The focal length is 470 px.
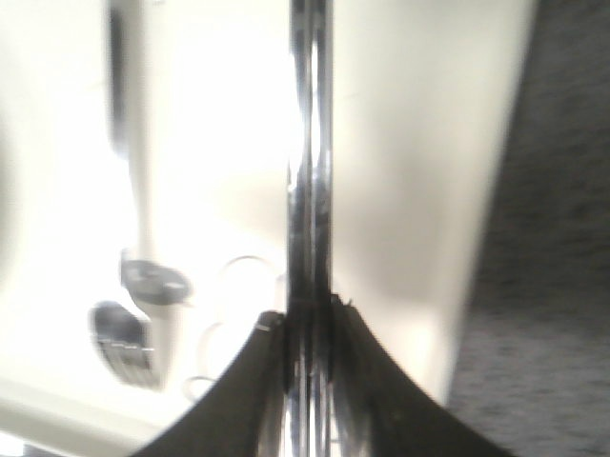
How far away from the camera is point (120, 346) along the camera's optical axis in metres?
0.19

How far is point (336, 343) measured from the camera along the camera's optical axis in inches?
3.92

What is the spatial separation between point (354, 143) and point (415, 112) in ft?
0.07

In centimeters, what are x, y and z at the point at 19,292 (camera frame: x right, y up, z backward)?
(-12.1, -3.2, -20.3)

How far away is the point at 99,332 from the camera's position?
182 mm

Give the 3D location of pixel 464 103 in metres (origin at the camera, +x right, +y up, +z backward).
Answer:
(0.051, 0.036, -0.148)

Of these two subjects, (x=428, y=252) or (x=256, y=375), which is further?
(x=428, y=252)

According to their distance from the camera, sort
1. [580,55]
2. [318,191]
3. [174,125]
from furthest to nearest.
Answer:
[174,125] > [580,55] > [318,191]

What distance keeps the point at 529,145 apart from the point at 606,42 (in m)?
0.04

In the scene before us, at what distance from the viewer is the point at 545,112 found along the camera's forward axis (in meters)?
0.14

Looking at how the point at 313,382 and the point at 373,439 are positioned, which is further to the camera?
the point at 313,382

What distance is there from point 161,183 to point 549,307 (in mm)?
143

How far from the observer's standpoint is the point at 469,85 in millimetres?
146

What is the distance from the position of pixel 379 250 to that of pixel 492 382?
0.06 m

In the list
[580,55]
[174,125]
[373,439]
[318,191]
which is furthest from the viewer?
[174,125]

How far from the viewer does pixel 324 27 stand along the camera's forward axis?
97mm

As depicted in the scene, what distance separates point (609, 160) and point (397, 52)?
73mm

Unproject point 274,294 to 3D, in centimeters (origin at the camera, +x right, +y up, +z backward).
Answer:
(-1.1, -2.9, -17.8)

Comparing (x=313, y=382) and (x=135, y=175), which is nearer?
(x=313, y=382)

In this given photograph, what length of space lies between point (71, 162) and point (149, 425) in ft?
0.38

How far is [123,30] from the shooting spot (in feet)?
0.54

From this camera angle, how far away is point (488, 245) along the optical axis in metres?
0.16

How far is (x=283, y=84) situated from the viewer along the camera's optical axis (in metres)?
0.16
